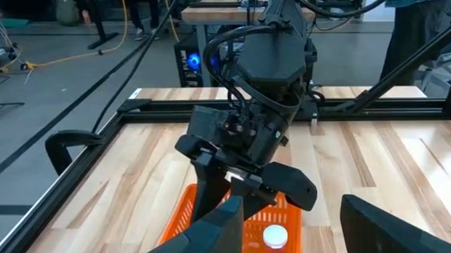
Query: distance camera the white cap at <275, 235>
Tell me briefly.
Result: 0.318m, roughly.
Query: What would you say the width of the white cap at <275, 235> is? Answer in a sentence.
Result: It's about 0.025m across.
